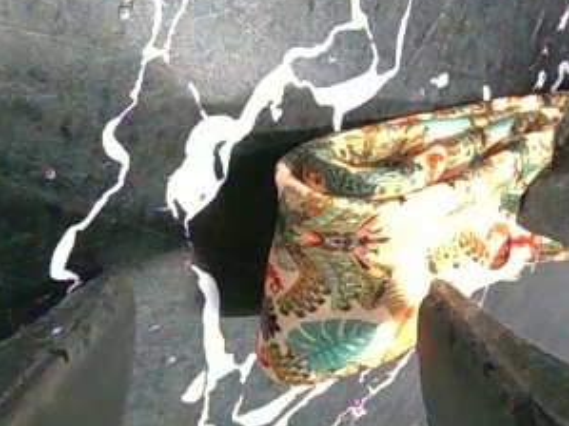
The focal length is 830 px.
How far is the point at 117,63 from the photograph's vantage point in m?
0.135

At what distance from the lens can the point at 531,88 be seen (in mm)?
192

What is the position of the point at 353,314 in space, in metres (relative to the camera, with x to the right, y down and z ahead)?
(0.012, 0.018, 0.148)

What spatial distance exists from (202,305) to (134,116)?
0.142 ft

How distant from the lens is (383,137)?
0.159 meters

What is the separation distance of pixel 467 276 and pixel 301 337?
41mm

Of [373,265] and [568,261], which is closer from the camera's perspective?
[373,265]

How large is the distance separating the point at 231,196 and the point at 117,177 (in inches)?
0.95

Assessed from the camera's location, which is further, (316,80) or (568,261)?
(568,261)

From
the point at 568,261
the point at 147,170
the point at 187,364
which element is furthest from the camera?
the point at 568,261

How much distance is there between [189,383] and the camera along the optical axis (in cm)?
17.1

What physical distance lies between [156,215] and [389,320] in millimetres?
46

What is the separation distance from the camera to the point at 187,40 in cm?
14.0

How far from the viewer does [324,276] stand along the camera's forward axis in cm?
14.6

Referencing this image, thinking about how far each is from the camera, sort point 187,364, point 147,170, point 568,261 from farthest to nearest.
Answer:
point 568,261, point 187,364, point 147,170

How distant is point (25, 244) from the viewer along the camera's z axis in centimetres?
13.9

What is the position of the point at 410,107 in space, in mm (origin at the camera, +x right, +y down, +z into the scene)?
(27, -22, 174)

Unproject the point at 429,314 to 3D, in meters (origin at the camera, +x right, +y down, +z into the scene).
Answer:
(0.024, 0.017, 0.136)

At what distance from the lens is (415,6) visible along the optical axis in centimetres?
16.4

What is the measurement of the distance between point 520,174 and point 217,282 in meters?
0.068

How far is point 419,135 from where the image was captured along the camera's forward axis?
0.166 m

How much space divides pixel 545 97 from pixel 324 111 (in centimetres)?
6.1
